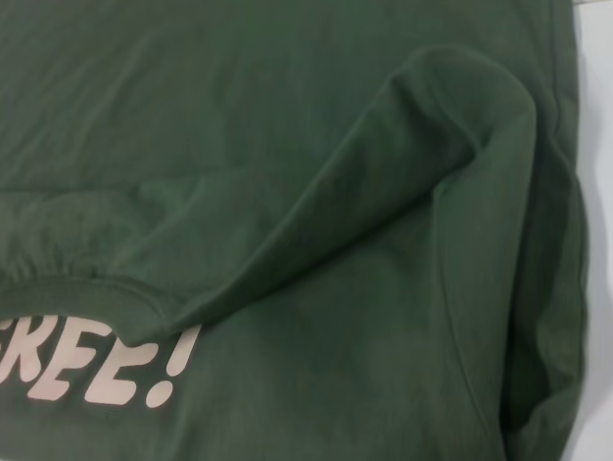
How far does the camera sit from pixel x=156, y=193? (Unit: centimeters)
Answer:
34.9 cm
Tell me which of the lettering near x=105, y=389 and pixel x=101, y=125 sits nearer to the lens.
Answer:
the lettering near x=105, y=389
From the camera's point of view, is the shirt near x=240, y=121 or pixel x=563, y=205 farther away?
Answer:
the shirt near x=240, y=121
When you look at this picture and think about how far things are from the camera, which would you say is nearer, pixel x=331, y=77 or pixel x=29, y=239?
Answer:
pixel x=331, y=77
From this vantage point, how far off is pixel x=482, y=35? (Unit: centimeters)
Answer:
29.5 cm
What's the distance to pixel x=511, y=210 from the camera position? (Unit: centimeters)
Answer:
22.2 cm
